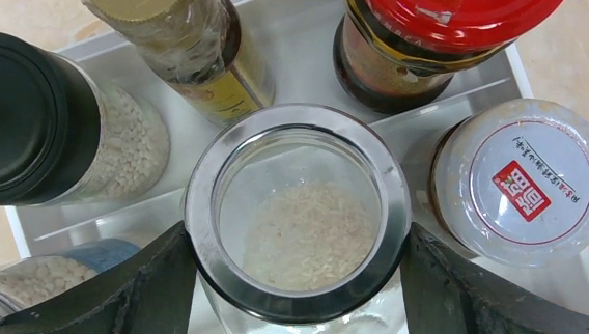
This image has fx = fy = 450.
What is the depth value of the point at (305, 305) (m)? About 0.121 m.
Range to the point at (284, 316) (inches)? Roughly 4.8 in.
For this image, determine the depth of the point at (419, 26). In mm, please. About 125 mm.
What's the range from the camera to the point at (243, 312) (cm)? Approximately 12.7 cm.
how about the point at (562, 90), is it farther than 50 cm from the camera no
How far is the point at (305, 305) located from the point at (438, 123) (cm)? It comes to 17.1 cm.
